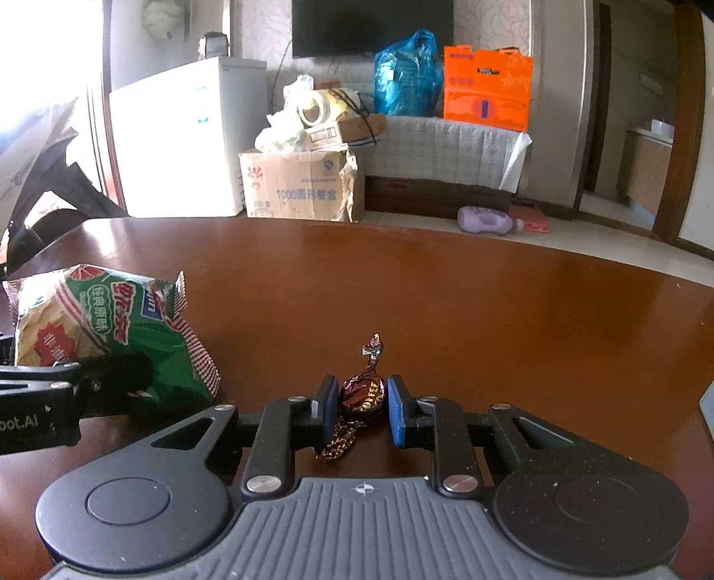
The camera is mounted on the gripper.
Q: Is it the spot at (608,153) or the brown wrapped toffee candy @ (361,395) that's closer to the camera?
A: The brown wrapped toffee candy @ (361,395), I think.
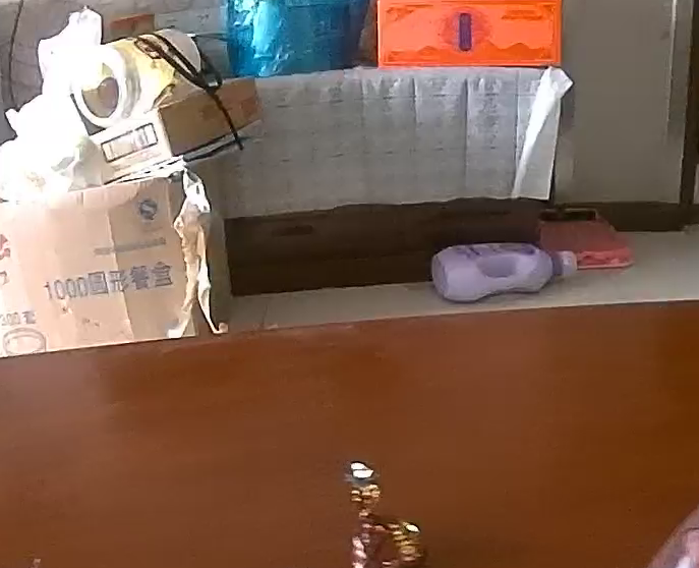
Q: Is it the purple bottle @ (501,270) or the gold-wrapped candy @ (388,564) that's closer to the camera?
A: The gold-wrapped candy, I think.
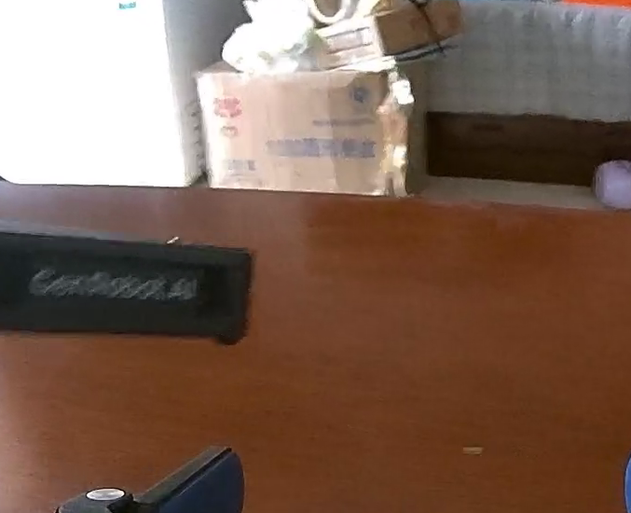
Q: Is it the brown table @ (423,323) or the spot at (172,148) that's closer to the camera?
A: The brown table @ (423,323), I think.
